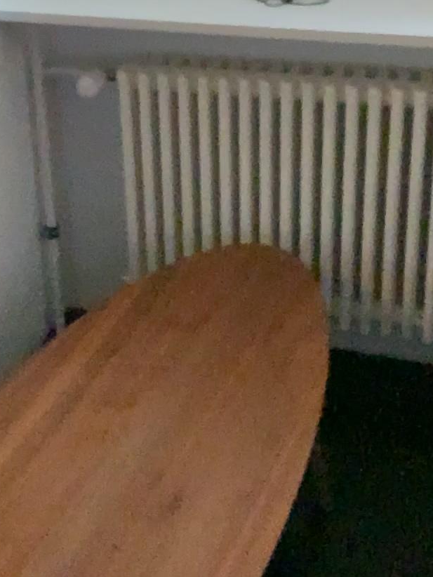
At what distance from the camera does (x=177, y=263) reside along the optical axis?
2482 millimetres

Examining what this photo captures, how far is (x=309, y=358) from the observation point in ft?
6.81

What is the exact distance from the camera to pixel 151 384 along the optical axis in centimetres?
201

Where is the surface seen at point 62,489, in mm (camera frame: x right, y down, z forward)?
(-237, 307, 1761)

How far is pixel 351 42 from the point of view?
7.37ft

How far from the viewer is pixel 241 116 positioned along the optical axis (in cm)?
245

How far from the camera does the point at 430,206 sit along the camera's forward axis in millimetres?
2471

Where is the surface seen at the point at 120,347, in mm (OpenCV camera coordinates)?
(-179, 109, 2109)

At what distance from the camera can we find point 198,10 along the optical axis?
89.3 inches

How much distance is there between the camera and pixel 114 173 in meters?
2.66

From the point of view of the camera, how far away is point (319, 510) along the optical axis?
2323 mm
